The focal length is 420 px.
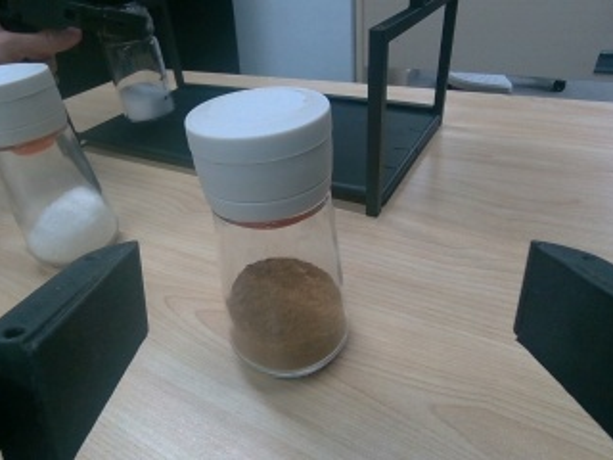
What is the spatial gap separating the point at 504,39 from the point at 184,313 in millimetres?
1579

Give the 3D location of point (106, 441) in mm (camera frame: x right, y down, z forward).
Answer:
(-100, 106, 204)

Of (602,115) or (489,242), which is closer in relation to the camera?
(489,242)

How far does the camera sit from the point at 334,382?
0.750ft

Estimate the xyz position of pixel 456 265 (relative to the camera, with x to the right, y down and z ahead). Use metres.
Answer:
(0.107, 0.025, 0.300)

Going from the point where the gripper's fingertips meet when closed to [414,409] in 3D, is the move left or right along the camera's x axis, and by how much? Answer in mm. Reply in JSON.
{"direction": "right", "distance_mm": 50}

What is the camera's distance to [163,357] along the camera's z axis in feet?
0.810

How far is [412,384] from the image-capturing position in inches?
8.90

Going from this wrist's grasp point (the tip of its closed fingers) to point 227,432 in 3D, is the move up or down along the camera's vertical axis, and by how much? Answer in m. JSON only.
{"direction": "down", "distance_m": 0.095}

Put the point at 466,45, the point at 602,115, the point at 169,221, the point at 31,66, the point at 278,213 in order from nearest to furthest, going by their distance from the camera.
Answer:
the point at 278,213 → the point at 31,66 → the point at 169,221 → the point at 602,115 → the point at 466,45

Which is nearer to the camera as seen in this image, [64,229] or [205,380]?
[205,380]

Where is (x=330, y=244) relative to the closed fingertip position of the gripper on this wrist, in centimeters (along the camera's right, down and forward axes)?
(0.5, 0.0, 8.1)

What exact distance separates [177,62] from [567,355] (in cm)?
66.2

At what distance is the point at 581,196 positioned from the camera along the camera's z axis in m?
0.362

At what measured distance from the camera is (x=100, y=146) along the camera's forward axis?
514 mm

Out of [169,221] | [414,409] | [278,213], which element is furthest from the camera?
[169,221]

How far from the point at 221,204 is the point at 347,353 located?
12.9 cm

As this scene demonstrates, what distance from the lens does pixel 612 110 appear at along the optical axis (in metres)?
0.505

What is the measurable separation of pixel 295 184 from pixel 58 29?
0.400 meters

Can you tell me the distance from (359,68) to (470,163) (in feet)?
4.887

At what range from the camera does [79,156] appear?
0.297 m

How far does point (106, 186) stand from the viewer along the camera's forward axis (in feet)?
1.420

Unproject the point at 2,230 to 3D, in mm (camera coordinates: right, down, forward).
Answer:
(-286, 1, 383)

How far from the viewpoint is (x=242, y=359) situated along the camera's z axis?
0.228 meters

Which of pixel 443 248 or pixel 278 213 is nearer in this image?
pixel 278 213

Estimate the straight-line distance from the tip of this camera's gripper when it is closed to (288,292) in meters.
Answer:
0.080

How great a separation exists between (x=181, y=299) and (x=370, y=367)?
0.443 feet
